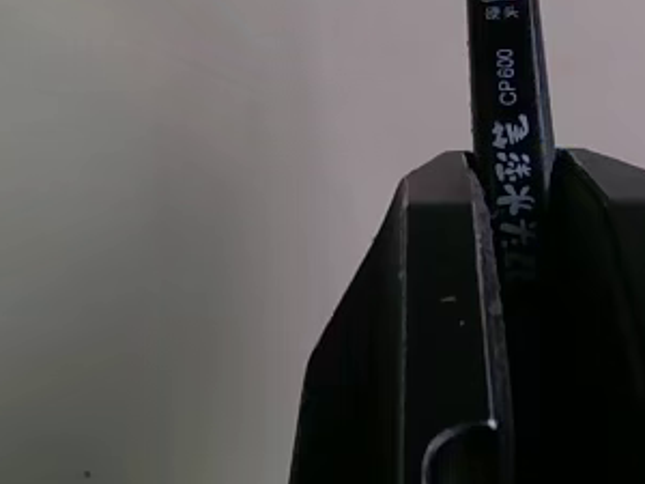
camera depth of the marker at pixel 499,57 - 4 in.
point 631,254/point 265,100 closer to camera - Point 631,254.
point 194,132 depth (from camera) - 6 in.
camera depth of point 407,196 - 3 in.
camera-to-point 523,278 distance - 3 in.
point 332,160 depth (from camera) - 6 in.
